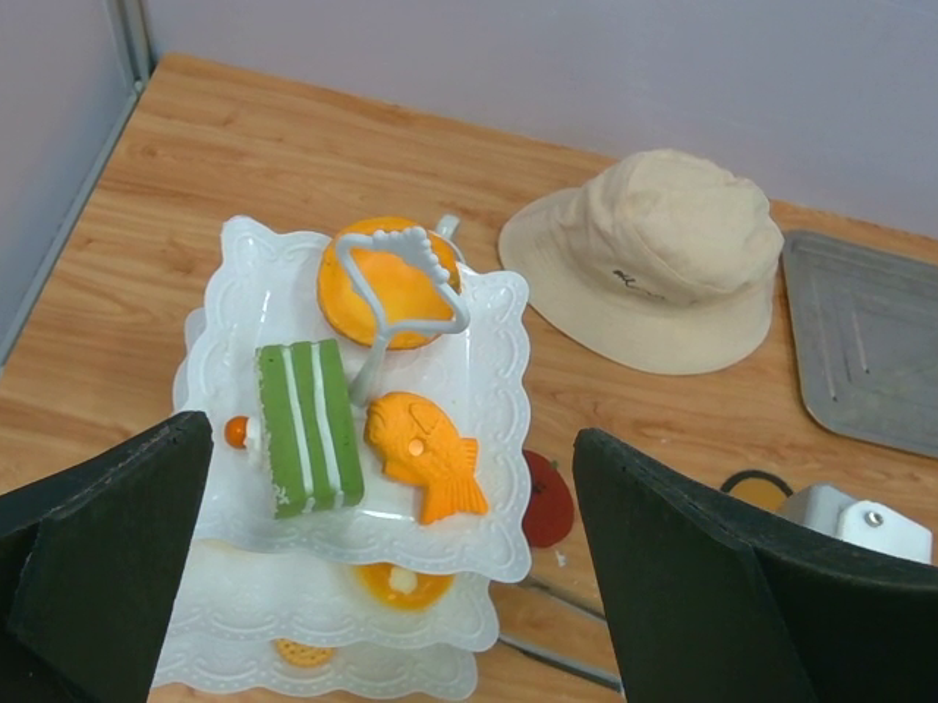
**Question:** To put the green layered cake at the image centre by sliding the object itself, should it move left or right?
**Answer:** right

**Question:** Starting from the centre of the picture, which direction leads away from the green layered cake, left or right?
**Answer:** right

